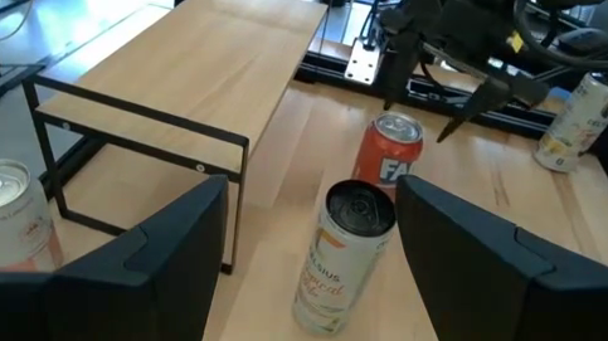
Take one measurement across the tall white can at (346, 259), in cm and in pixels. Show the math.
Physical size ≈ 5.0 cm
Edges: (310, 246), (371, 269)
Size in the image = sqrt((371 - 310)^2 + (269 - 246)^2) = 65 px
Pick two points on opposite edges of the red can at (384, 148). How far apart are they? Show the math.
Physical size ≈ 5.8 cm
Edges: (364, 138), (412, 163)
Size in the image = sqrt((412 - 364)^2 + (163 - 138)^2) = 54 px
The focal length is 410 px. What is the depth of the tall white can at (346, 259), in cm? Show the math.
Depth = focal length * physical size / size in the image = 410 * 5.0 / 65 = 31.5 cm
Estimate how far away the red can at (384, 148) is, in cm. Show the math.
Depth = focal length * physical size / size in the image = 410 * 5.8 / 54 = 44.0 cm
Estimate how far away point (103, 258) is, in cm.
6.2
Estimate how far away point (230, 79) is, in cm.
43.8
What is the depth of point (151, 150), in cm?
34.6
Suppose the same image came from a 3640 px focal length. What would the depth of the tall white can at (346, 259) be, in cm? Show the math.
Depth = focal length * physical size / size in the image = 3640 * 5.0 / 65 = 280.0 cm
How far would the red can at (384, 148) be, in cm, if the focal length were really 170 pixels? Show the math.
Depth = focal length * physical size / size in the image = 170 * 5.8 / 54 = 18.3 cm
